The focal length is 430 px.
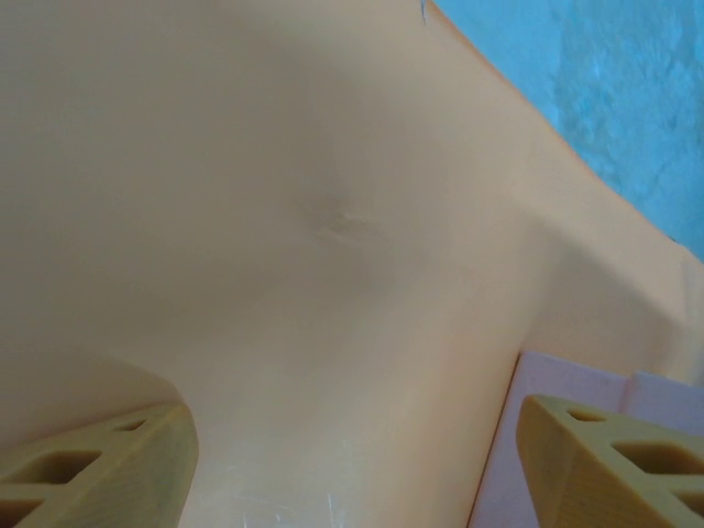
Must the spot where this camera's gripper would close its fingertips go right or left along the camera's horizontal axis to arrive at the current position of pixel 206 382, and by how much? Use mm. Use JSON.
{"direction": "left", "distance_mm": 33}

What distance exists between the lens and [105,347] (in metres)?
0.09

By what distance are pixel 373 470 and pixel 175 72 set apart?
0.388ft

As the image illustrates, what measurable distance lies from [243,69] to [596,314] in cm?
18.6

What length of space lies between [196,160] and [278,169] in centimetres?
1.9

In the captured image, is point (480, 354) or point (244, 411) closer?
point (244, 411)

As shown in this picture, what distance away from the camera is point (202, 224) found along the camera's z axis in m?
0.09

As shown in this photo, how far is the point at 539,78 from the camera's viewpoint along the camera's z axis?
15.6 centimetres

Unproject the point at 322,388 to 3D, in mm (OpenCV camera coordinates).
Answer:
(-7, 34, 116)

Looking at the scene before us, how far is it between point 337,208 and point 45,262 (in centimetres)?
6.5

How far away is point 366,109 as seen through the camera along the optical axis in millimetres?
115

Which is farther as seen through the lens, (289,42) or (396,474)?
(396,474)

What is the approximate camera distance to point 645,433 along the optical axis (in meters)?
0.07

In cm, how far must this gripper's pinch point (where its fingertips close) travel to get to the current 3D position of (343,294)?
3.4

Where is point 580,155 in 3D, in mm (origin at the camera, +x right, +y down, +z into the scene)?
(96, -44, 176)

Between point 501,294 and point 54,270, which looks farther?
point 501,294

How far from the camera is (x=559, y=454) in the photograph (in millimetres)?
76

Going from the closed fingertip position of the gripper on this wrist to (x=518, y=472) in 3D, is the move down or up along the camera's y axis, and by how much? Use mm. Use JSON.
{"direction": "down", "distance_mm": 42}

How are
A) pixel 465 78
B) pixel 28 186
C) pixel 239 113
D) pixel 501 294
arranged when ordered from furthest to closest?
pixel 501 294 > pixel 465 78 > pixel 239 113 > pixel 28 186

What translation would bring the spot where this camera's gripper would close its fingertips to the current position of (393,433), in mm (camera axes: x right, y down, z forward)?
(13, 19, 38)

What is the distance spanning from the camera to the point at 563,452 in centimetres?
7.5

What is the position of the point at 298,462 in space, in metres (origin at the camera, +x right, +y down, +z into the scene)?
(-0.013, 0.053, 0.113)

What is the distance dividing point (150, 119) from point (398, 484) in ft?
0.41

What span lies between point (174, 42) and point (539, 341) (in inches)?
6.40

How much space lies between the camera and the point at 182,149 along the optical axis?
0.294 feet

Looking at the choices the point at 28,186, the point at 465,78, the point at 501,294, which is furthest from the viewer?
the point at 501,294

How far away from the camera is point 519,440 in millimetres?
94
